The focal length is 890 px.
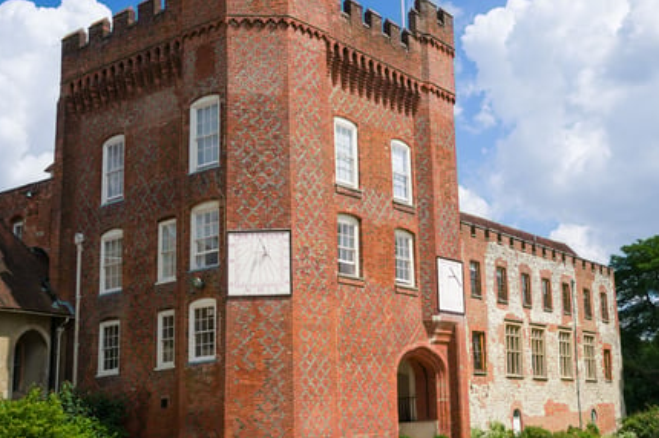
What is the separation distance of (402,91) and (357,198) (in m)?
4.44

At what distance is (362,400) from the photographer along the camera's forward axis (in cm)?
2468

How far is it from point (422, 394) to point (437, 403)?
41.5 inches

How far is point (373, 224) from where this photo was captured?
26438mm

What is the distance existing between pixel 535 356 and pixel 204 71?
2079cm

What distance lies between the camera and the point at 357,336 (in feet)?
82.2

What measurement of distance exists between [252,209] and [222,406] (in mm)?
5076

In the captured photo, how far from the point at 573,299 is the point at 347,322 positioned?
20.6 metres

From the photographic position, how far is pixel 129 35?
2790cm

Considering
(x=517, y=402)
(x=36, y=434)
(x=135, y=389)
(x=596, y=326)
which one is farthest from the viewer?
(x=596, y=326)

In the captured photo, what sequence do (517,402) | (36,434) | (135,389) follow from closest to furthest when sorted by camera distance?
(36,434) → (135,389) → (517,402)

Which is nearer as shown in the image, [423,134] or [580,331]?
[423,134]

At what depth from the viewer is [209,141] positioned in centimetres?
2498

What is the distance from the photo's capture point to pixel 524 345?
37.5 m

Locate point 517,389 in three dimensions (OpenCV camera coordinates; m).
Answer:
(7.72, 7.02, 36.30)

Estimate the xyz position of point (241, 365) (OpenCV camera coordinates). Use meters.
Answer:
(-2.17, 3.63, 22.46)

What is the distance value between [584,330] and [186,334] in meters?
24.8

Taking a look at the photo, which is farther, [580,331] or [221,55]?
[580,331]

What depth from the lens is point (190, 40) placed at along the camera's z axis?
25.5 meters

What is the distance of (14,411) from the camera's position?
21.7m

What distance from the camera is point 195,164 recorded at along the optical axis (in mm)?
25168

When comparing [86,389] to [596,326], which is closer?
[86,389]

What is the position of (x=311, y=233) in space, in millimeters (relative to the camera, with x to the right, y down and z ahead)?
(-457, 384, 23861)
